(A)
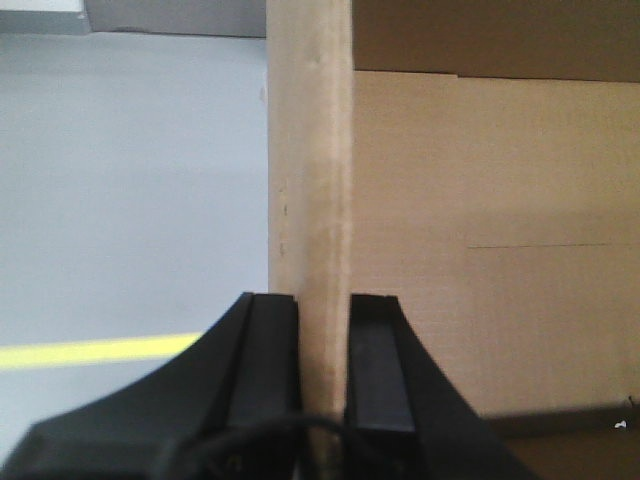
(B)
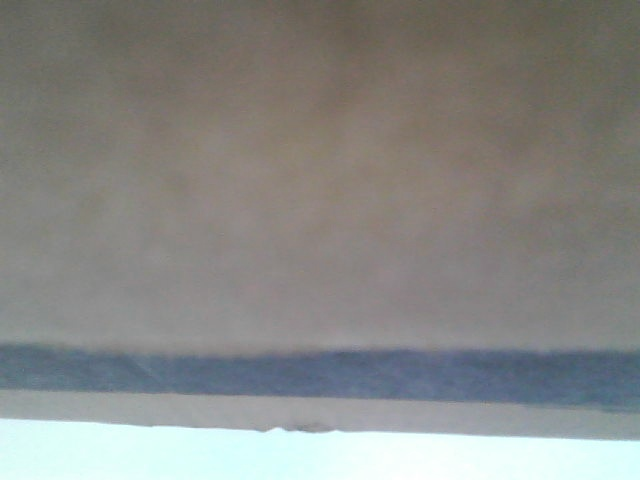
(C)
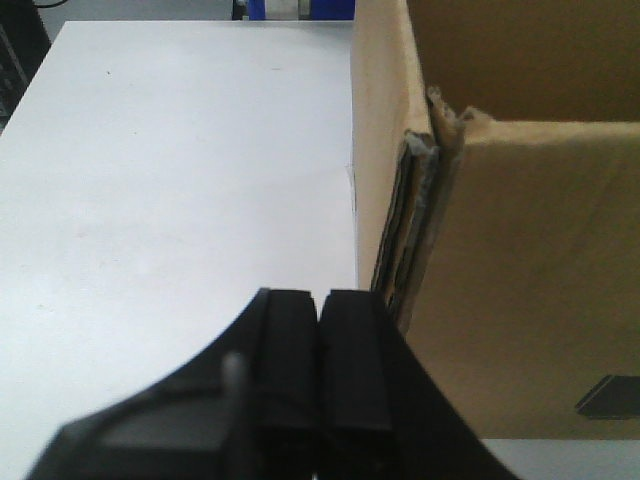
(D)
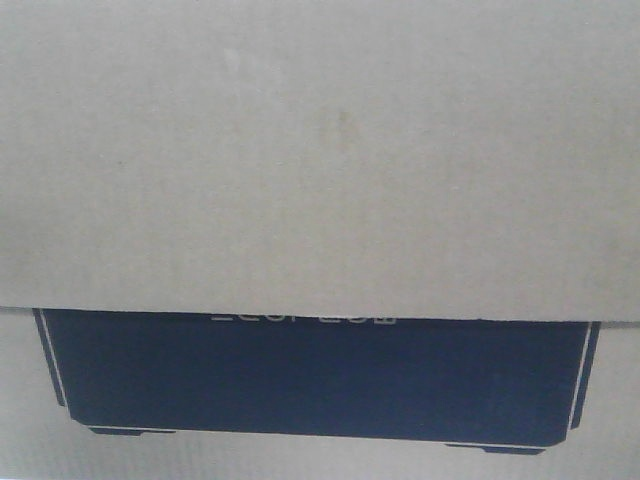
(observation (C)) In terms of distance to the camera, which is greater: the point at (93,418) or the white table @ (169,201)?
The white table @ (169,201).
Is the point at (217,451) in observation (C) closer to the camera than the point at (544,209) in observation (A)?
Yes.
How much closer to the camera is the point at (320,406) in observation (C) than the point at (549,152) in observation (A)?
308 millimetres.
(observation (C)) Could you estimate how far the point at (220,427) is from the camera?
Around 63 millimetres.
